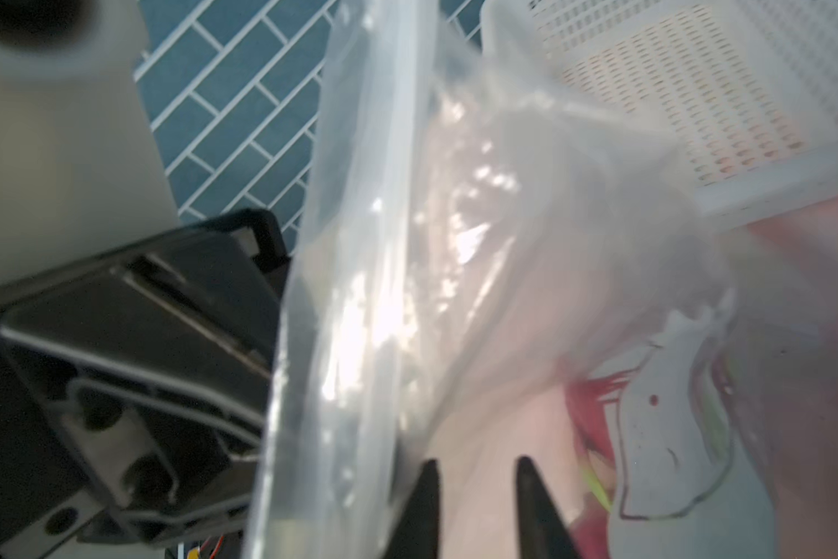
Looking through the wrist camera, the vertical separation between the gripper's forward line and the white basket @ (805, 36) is 4.1 inches up.
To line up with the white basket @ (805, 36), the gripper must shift right.
